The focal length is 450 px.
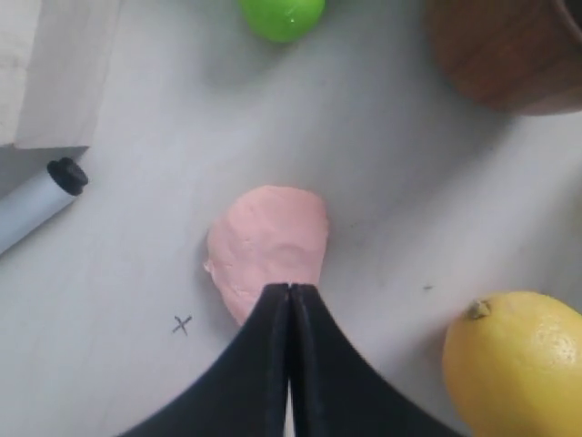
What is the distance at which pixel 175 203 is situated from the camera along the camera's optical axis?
180mm

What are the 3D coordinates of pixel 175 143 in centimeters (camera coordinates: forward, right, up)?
(17.7, -4.5, 2.2)

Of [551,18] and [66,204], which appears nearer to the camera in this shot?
[551,18]

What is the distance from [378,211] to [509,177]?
2.26 inches

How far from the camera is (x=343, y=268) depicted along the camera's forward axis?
0.189 metres

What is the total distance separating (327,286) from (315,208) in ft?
0.112

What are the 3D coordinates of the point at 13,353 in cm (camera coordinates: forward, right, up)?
(18.0, -11.0, -6.2)

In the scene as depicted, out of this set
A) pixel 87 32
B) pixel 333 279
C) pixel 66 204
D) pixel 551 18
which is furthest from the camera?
pixel 333 279

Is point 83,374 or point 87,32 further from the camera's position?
point 83,374

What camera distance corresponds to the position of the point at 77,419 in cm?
18.6

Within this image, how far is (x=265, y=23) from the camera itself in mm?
153

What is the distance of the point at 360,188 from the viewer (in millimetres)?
186

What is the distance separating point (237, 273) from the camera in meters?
0.172

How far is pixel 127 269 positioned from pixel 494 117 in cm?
16.2

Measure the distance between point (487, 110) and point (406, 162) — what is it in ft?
0.131

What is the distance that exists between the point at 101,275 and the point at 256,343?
0.118 metres

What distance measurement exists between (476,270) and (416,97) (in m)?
0.078

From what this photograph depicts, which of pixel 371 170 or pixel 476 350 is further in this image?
pixel 371 170

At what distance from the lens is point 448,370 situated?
17.1 centimetres

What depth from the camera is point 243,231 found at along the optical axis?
0.171 metres

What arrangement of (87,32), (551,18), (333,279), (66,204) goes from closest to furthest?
(551,18) → (87,32) → (66,204) → (333,279)

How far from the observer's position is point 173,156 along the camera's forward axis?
0.582 ft

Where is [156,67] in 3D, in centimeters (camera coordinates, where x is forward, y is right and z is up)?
(17.3, -5.1, 5.0)
